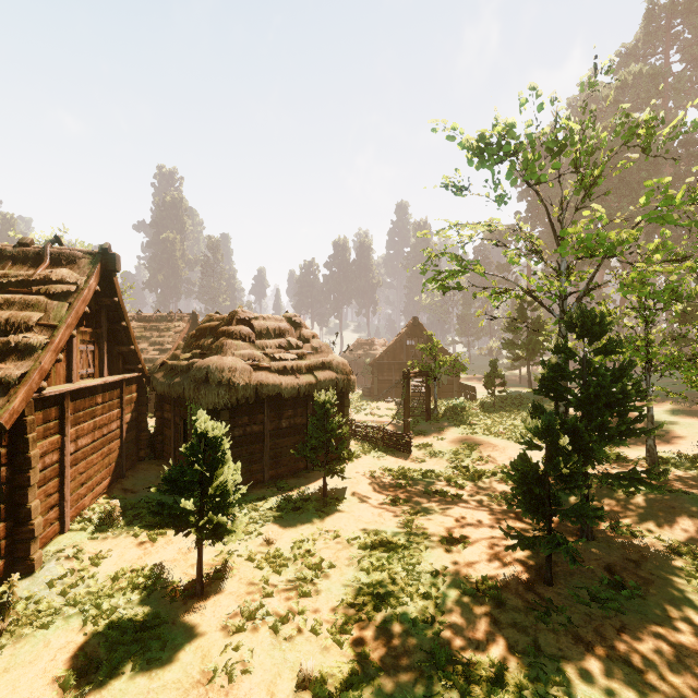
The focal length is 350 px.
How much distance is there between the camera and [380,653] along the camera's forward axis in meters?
5.80

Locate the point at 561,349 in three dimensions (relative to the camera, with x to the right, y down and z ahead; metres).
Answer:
(5.93, 0.02, 9.76)

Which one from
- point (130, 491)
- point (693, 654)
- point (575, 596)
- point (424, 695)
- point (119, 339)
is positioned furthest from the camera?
point (119, 339)

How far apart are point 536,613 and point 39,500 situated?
11.0 metres

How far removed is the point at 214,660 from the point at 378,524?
545cm

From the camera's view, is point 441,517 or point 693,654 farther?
point 441,517

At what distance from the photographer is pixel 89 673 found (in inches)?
215

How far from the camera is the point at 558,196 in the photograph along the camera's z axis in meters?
51.9

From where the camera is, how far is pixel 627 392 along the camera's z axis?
8430mm

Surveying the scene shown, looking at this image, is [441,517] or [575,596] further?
[441,517]

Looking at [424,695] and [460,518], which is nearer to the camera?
[424,695]

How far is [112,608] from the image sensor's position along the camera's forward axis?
6.78 meters

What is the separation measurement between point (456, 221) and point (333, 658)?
44.7 ft

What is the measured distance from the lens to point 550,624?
6.39 m

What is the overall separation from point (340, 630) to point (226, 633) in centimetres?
205

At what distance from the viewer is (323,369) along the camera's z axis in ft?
47.9

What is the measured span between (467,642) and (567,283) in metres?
10.9

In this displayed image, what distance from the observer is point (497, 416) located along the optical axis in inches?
906

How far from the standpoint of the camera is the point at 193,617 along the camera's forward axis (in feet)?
21.6

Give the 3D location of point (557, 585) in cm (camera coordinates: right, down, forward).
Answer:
(447, 506, 747)

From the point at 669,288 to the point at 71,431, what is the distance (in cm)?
2136

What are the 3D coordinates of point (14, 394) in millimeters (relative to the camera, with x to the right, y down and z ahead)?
(-6892, 933, 7195)

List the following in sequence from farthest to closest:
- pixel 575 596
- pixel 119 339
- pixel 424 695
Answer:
1. pixel 119 339
2. pixel 575 596
3. pixel 424 695
